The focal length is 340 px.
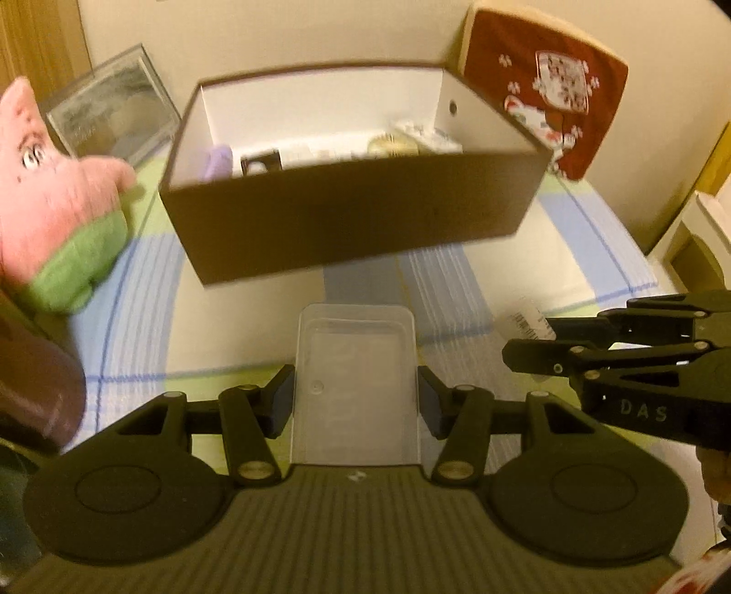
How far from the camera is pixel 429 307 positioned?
1.005ft

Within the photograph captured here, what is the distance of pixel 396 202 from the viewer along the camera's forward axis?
0.278 metres

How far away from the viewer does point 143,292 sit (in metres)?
0.298

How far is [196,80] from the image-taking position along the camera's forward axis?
17.65 inches

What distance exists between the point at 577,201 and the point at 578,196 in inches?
0.69

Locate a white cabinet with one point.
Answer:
(698, 233)

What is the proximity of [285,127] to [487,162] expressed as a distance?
0.986ft

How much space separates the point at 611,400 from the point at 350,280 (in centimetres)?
25.0

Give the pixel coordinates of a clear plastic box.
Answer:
(357, 379)

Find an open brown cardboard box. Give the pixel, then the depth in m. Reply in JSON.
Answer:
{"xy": [357, 227], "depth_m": 0.292}

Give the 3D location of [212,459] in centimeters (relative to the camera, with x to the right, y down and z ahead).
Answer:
(-10.5, 12.4, 21.1)

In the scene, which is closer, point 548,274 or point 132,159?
point 548,274

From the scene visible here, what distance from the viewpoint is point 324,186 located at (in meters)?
0.243

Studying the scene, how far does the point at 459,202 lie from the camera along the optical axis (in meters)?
0.296

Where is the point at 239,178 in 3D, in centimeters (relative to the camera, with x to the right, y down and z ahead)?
(-8.1, -7.7, 21.8)

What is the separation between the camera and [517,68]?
0.346 meters

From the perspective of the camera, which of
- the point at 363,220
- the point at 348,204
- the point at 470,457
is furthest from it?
the point at 363,220

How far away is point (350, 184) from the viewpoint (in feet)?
0.819

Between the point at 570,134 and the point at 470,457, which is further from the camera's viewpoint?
the point at 570,134

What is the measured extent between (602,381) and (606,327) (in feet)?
0.236
